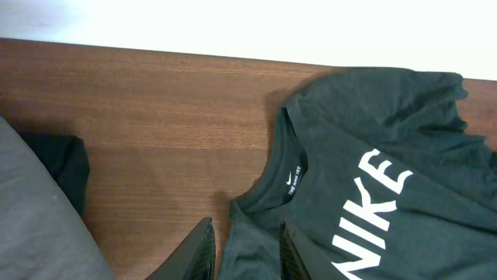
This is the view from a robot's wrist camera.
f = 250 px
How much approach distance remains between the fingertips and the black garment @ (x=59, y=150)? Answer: It's 18.4 cm.
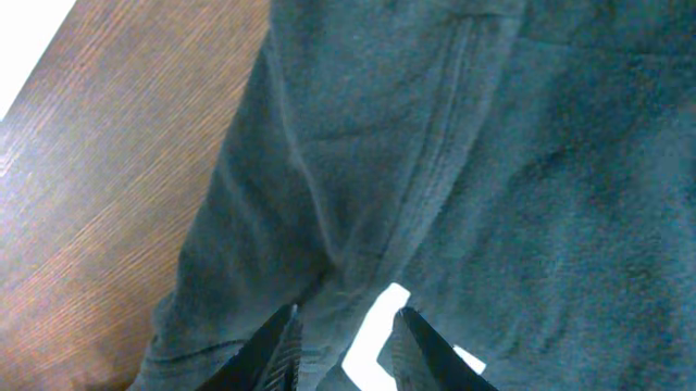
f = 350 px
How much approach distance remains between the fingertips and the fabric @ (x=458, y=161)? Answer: It's 3.0 cm.
